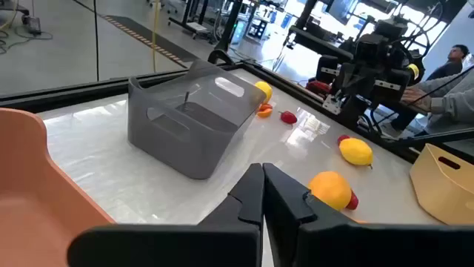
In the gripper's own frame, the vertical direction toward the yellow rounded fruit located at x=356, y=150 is down.
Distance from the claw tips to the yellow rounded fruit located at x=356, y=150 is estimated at 44.6 cm.
